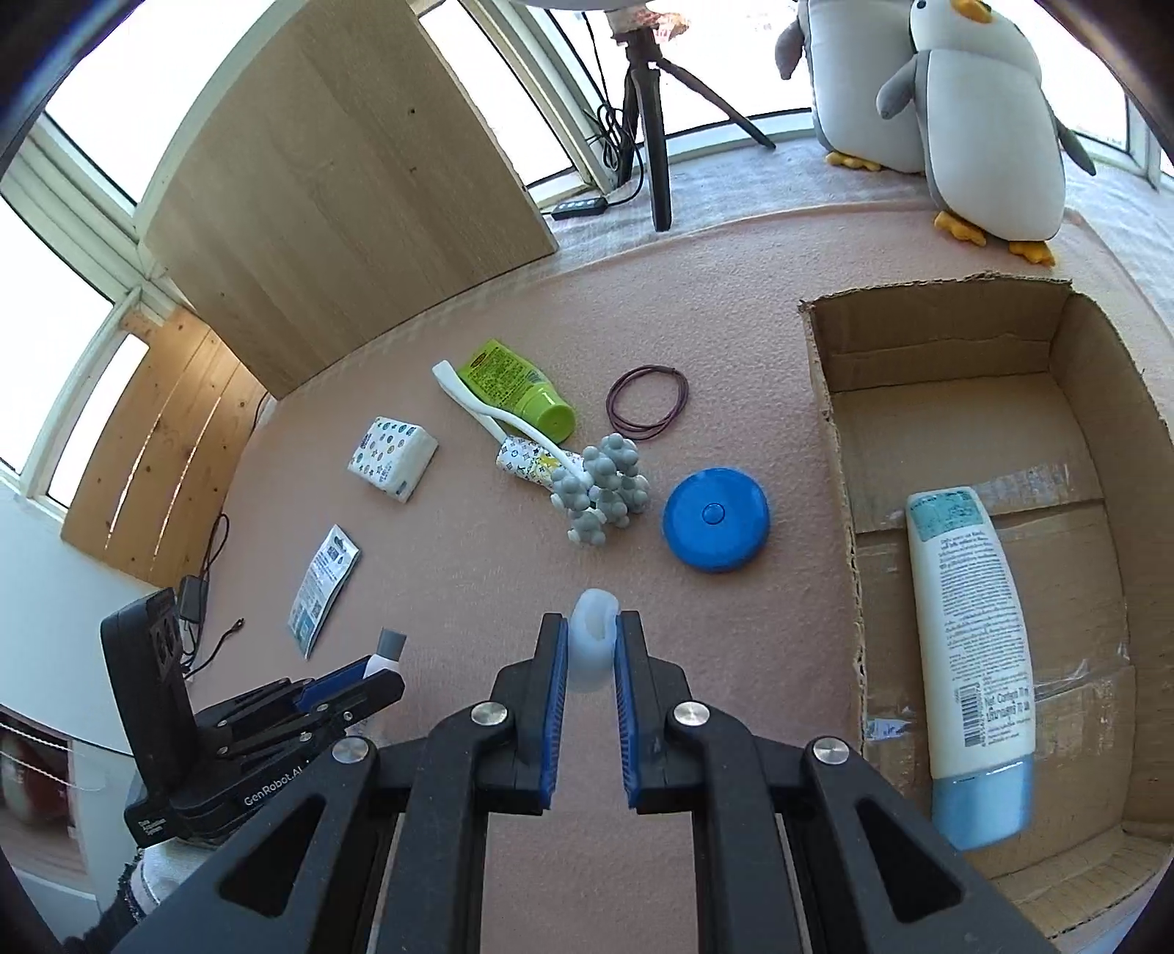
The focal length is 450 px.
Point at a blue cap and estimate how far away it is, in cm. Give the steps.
Pixel: (715, 525)
Opposite edges: (678, 558), (754, 481)
Size in pixels = √((754 - 678)² + (558 - 481)²) = 108 px
Actual size ≈ 4.9 cm
Distance = focal length × actual size / size in pixels = 450 × 4.9 / 108 = 20.4 cm
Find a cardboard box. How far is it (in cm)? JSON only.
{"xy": [902, 398], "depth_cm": 18.3}
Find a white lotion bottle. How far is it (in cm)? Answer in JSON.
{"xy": [960, 548], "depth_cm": 12.8}
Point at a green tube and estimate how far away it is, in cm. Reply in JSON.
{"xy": [499, 376], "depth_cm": 31.8}
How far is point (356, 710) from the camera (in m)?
0.186
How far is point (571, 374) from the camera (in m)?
0.299
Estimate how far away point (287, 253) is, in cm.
39.4
